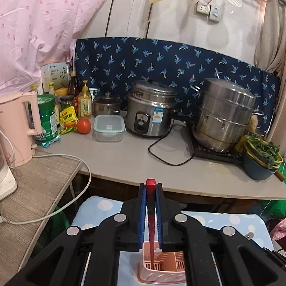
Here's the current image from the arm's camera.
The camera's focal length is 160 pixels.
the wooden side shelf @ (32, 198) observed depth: 0.34 meters
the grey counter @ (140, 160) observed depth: 0.63 meters
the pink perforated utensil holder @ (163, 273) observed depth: 0.20 meters
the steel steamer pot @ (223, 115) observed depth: 0.59 meters
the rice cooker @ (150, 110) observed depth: 0.70 meters
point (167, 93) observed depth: 0.70 meters
